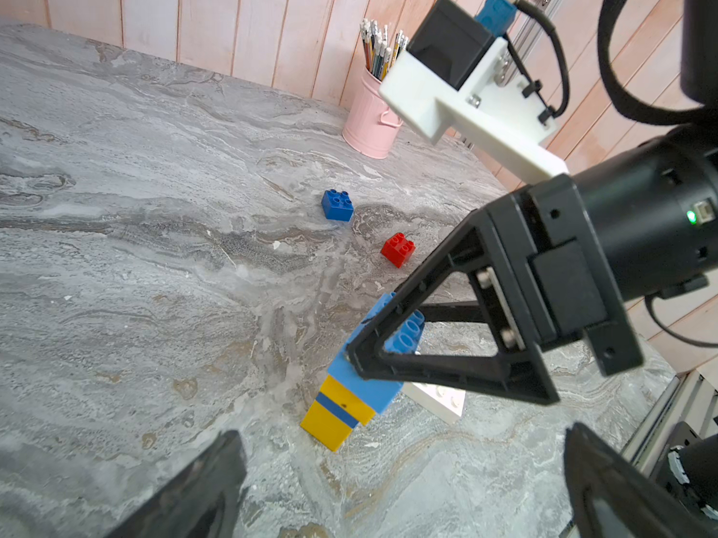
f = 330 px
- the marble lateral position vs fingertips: 18.8 cm left
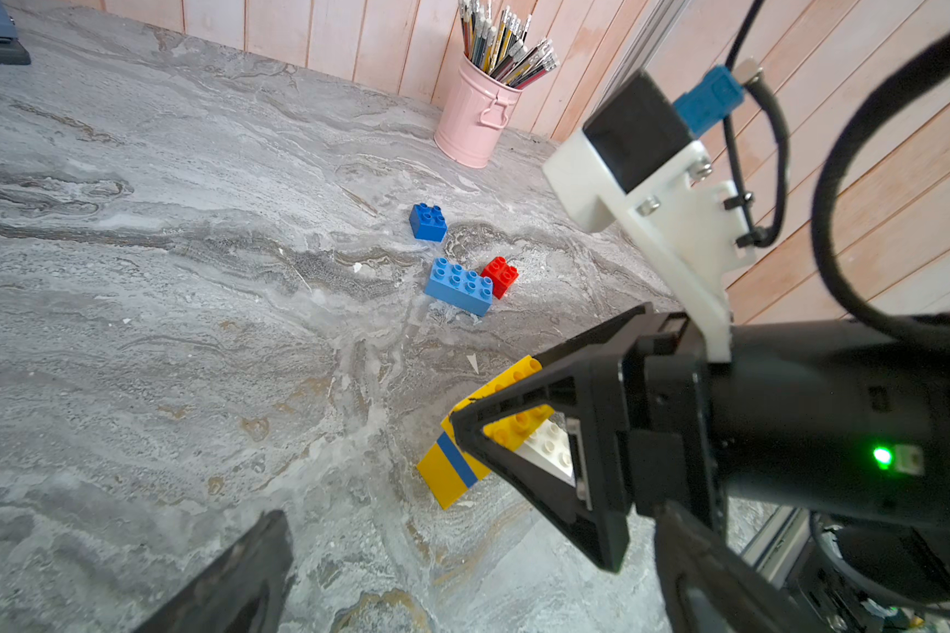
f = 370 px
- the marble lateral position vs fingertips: 16.1 cm left
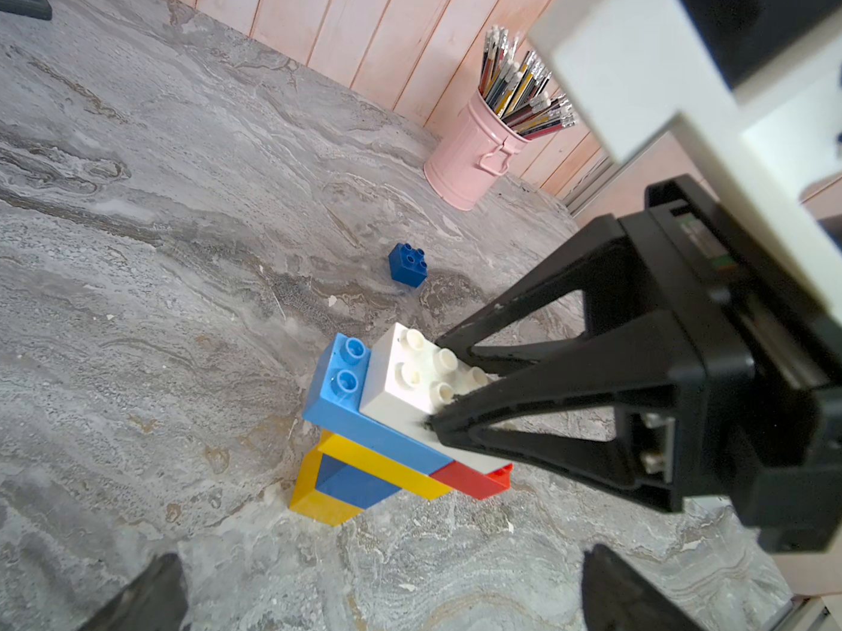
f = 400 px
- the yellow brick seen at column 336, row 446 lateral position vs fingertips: 1.9 cm left
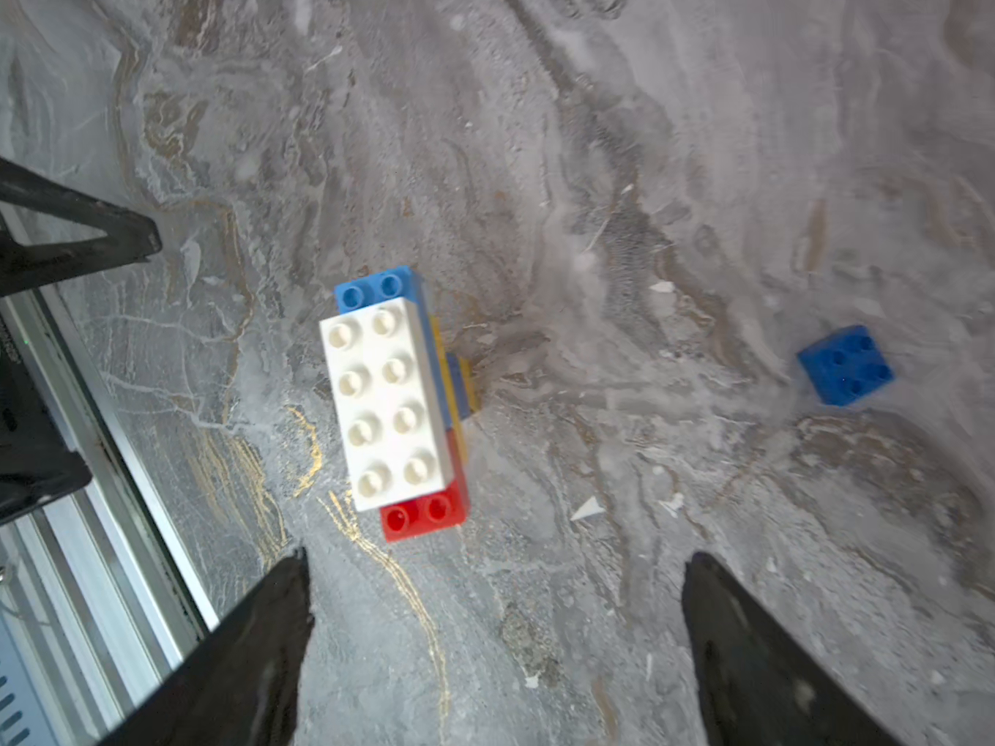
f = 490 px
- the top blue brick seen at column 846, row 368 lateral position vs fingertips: 19.0 cm right
